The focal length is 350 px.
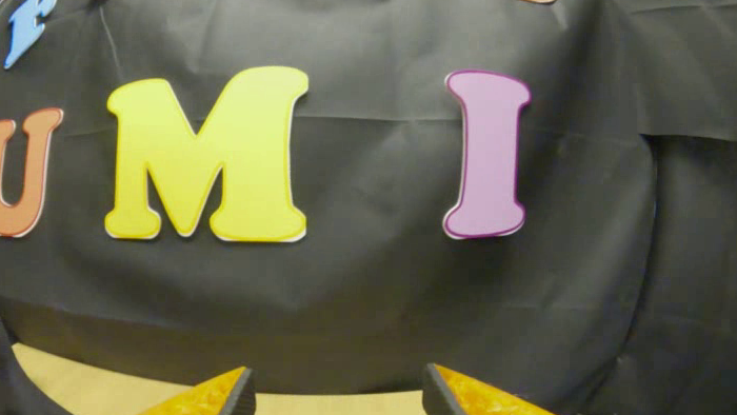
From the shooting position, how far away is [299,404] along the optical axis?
1.874 ft

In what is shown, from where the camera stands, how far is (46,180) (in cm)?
48.6

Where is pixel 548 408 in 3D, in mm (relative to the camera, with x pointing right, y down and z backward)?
(480, 559, -640)

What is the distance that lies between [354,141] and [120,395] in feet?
2.568

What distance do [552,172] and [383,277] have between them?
395mm

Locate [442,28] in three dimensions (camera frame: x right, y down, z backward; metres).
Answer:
(0.157, -0.409, -0.591)

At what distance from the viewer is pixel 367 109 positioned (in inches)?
22.22

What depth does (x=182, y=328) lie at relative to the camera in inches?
21.42

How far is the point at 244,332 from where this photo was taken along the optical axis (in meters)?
0.560

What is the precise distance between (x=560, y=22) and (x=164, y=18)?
2.839ft

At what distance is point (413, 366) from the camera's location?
616 millimetres

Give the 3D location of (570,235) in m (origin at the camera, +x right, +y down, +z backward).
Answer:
(0.411, 0.054, -0.604)

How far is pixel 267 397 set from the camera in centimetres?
58.9

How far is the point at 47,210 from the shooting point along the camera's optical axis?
0.487m

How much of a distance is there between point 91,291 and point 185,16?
68.4 centimetres

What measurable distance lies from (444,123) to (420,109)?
51 millimetres

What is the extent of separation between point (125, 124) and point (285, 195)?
14.27 inches

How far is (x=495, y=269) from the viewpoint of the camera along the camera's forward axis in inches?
23.50
